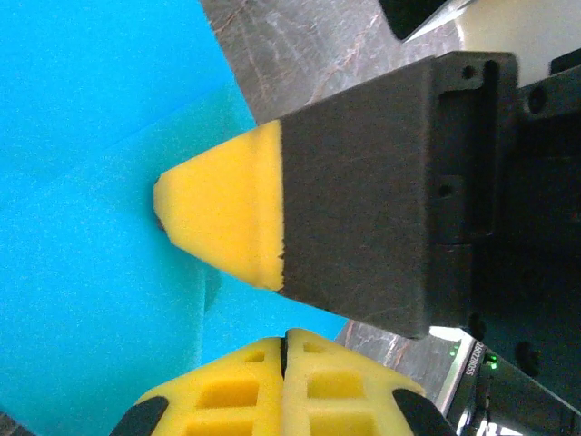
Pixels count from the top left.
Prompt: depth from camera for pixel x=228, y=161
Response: Around 74 mm.

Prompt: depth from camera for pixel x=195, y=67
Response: Around 100 mm.

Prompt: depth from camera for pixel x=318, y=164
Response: Around 69 mm.

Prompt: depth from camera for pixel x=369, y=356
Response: Around 184 mm.

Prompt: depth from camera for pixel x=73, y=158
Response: Around 79 mm.

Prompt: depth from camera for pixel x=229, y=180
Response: Around 74 mm.

